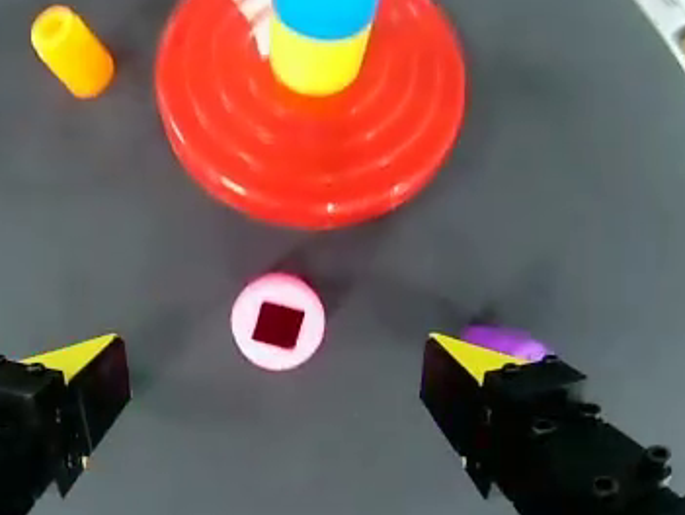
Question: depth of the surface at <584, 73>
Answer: 24.1cm

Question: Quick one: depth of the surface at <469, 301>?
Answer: 21.8cm

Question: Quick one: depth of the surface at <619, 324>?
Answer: 23.3cm

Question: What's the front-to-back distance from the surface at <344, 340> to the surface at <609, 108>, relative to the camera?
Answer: 3.6cm

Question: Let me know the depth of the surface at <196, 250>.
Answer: 19.9cm

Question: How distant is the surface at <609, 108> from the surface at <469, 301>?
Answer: 18.3cm

